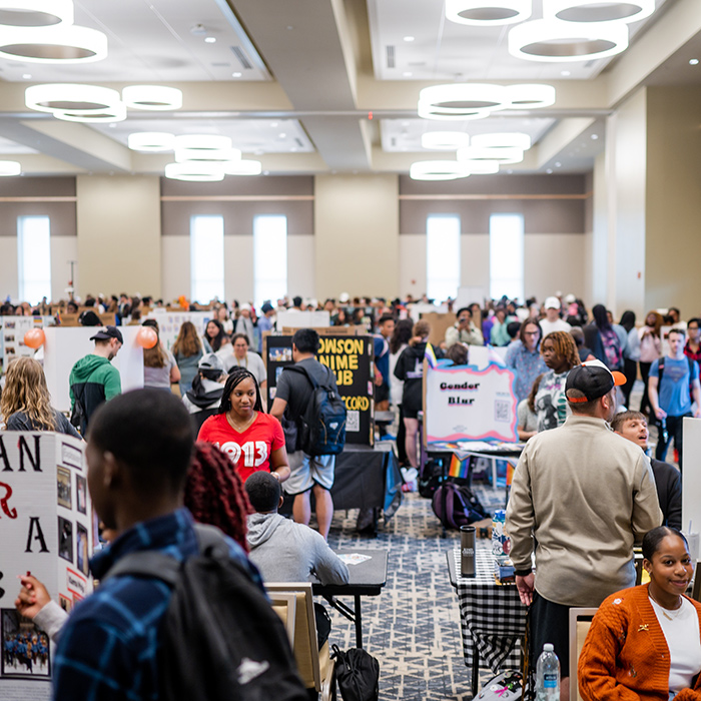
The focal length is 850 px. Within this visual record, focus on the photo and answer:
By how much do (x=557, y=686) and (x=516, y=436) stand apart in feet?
13.0

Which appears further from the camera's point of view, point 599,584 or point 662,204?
point 662,204

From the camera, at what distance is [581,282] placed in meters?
26.3

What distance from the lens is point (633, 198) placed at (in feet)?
49.4

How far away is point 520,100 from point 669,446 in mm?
6003

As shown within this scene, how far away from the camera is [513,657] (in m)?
3.80

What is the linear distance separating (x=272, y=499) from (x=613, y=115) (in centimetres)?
1472

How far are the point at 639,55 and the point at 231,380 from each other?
37.7ft

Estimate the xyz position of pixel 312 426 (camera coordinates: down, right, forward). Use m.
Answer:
(0.51, -0.26, 5.78)

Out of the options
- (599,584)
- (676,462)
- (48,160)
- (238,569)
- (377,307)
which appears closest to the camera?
(238,569)

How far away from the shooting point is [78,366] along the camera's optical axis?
5516 millimetres

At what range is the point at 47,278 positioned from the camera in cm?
2741

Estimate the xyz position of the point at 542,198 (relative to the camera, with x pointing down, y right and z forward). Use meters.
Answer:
(-4.68, 5.92, 26.19)

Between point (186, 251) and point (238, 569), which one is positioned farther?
point (186, 251)

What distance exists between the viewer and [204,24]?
12.2m

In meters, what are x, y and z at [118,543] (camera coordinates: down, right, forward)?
(0.26, -0.31, 1.15)

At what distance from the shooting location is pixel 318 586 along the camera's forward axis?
3672 millimetres

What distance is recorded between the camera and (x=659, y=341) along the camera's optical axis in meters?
11.1

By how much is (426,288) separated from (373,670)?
76.5 ft

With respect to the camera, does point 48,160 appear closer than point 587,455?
No

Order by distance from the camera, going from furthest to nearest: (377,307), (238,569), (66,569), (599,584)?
(377,307), (599,584), (66,569), (238,569)

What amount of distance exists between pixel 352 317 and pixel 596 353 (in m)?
6.15

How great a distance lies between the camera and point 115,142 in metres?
23.8
